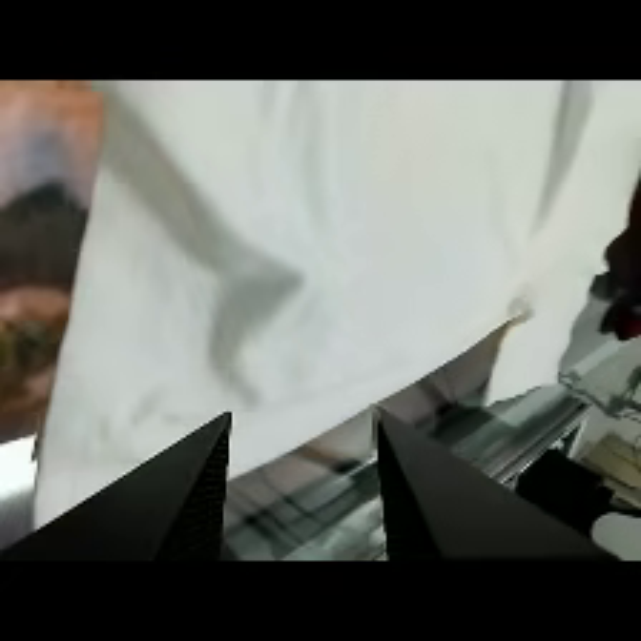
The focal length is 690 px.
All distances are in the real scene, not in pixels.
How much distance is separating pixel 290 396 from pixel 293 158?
15.5 cm

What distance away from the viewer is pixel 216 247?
12.79 inches

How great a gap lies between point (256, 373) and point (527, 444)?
0.505 metres

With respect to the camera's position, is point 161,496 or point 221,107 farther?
point 221,107

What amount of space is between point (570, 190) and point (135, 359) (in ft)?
1.439

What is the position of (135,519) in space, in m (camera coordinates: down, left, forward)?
(0.030, 0.026, 0.110)

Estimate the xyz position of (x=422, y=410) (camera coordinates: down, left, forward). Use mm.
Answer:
(69, -107, 597)

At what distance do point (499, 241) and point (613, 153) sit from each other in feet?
0.602

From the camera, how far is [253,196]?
0.326 meters

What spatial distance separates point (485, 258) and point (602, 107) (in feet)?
0.556

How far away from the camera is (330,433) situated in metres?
0.503

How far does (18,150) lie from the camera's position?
23.8 centimetres

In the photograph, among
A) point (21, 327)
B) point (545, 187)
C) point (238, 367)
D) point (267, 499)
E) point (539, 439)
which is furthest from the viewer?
point (539, 439)

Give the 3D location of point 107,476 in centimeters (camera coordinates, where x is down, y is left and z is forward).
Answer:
(7.3, 9.6, 34.5)

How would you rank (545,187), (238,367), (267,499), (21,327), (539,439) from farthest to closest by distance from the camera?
(539,439) > (545,187) > (238,367) > (21,327) > (267,499)

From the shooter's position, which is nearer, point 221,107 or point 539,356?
point 221,107

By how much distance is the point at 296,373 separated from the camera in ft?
1.375

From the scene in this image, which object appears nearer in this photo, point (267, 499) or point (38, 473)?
point (267, 499)

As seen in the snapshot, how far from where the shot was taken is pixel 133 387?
0.328 m

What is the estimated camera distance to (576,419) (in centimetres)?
90.5

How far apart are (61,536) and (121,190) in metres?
0.195

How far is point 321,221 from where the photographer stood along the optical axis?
1.220ft

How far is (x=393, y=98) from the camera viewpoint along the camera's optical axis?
369 mm
